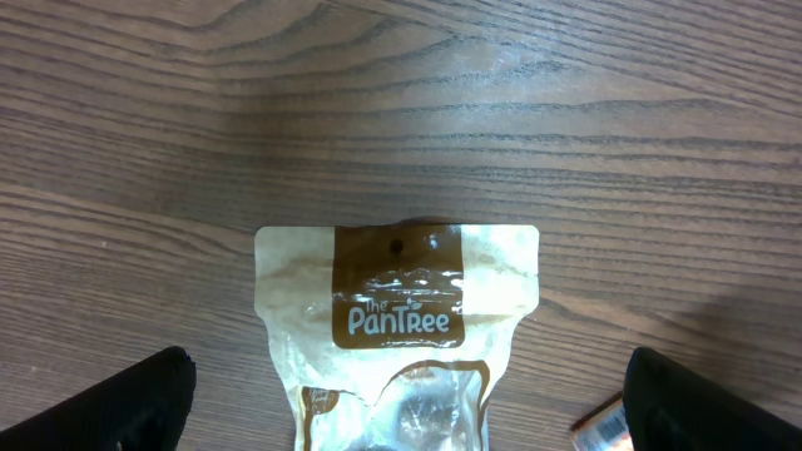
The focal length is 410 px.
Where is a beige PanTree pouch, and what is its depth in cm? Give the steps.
Location: (394, 302)
Edge pixels: (270, 337), (511, 337)
Span in the image = 511 - 270 = 241 px
Real span: about 13.7 cm
Distance from the camera = focal length * real span / span in the image = 410 * 13.7 / 241 = 23.3 cm
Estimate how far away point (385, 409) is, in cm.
24.4
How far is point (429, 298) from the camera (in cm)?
21.5
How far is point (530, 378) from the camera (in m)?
0.257
